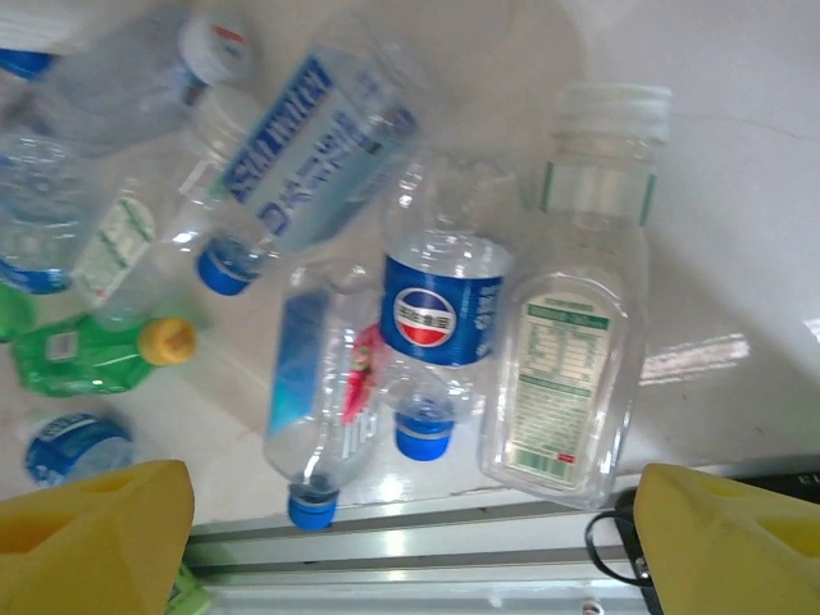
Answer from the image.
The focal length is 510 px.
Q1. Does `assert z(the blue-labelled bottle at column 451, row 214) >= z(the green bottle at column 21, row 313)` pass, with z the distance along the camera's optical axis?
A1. No.

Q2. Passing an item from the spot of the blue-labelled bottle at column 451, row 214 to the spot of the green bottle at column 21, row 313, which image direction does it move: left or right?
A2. Left.

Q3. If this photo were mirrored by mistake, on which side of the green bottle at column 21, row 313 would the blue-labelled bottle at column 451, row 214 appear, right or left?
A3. Left.

